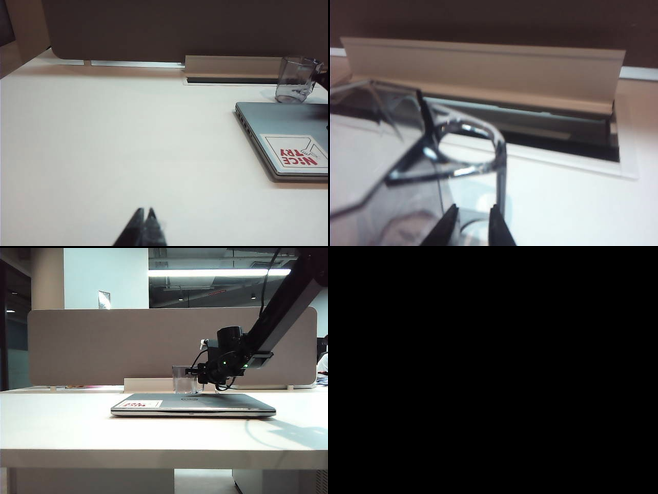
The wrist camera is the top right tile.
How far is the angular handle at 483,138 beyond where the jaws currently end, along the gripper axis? approximately 4.8 inches
